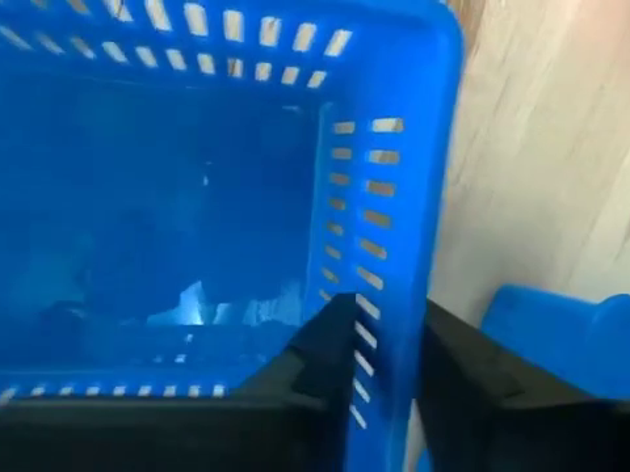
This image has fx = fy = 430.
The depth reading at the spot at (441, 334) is 8 centimetres.
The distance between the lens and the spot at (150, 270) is 13 centimetres.
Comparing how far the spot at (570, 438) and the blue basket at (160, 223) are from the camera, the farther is the blue basket at (160, 223).
